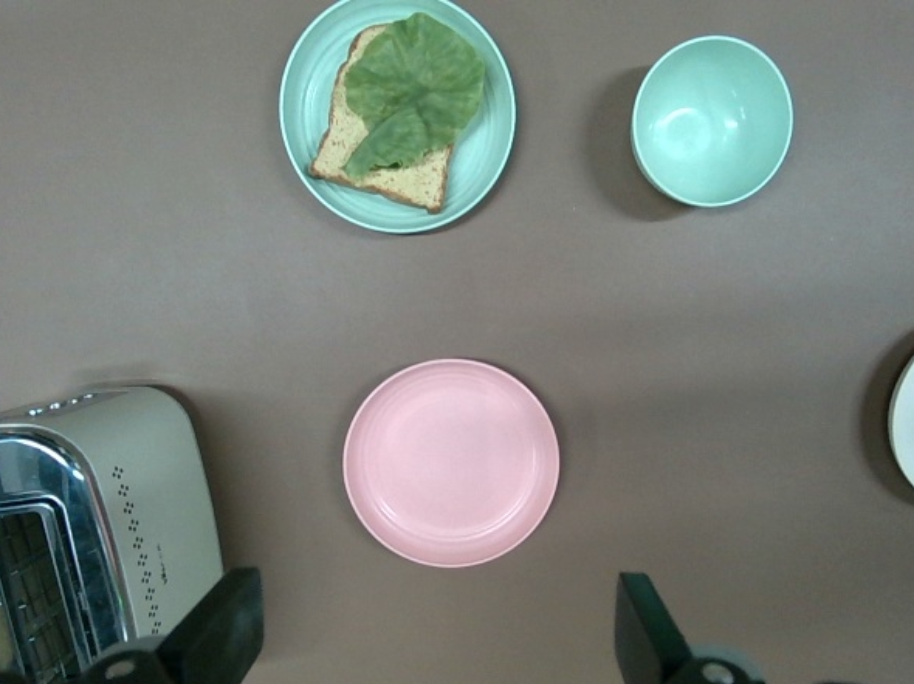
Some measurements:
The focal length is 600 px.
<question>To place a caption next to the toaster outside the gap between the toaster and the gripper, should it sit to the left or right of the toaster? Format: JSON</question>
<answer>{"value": "left"}</answer>
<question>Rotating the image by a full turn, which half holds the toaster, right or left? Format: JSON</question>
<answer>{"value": "left"}</answer>
